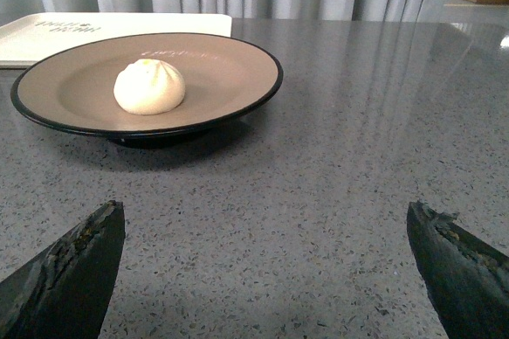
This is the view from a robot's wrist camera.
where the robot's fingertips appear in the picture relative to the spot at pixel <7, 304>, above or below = above
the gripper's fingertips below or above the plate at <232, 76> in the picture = below
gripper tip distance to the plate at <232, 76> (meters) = 0.252
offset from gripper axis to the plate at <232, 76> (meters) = left: 0.006; down: 0.053
